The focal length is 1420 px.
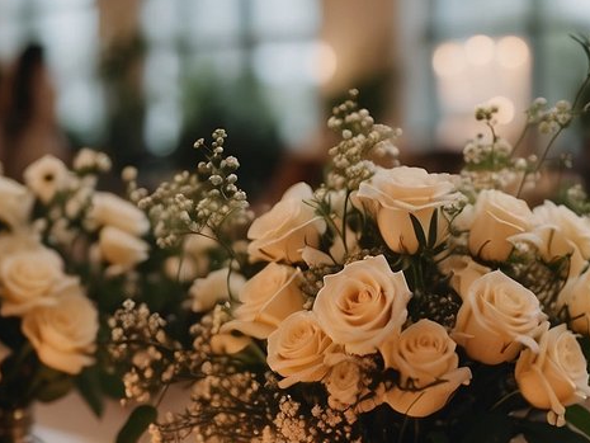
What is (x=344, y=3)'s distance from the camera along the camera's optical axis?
1435 centimetres

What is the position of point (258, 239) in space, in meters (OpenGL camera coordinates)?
(-0.04, -0.02, -1.54)

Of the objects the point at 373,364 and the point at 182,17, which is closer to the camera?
the point at 373,364

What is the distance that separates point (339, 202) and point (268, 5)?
46.7 ft

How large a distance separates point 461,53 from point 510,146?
12.1 meters

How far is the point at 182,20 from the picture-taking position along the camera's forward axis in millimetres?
16589

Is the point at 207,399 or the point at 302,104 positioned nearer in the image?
the point at 207,399

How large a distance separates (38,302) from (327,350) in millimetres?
678

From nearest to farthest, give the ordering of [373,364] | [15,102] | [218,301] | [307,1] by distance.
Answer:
1. [373,364]
2. [218,301]
3. [15,102]
4. [307,1]

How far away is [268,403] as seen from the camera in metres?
1.57

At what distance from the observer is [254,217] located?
1.68m

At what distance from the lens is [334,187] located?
159cm

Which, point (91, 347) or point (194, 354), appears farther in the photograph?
point (91, 347)

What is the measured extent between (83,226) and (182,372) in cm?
56

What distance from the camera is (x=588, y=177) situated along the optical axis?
11540mm

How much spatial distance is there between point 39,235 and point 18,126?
6.76 m

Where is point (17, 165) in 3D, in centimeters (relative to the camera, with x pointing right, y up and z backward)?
(-169, 34, -888)

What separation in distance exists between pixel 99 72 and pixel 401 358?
15.5 meters

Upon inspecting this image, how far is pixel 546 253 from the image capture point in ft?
4.94

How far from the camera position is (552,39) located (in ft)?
42.7

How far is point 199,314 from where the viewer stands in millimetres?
1978

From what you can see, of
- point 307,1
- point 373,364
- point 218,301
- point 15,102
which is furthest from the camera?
point 307,1

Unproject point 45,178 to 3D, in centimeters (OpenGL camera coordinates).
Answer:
(-38, 7, -222)
